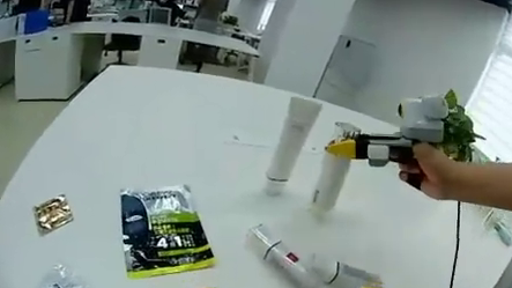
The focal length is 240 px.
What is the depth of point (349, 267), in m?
0.329
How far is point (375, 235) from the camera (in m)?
0.457
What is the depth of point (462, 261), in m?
0.487
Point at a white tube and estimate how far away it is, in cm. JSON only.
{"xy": [304, 111], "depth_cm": 38.2}
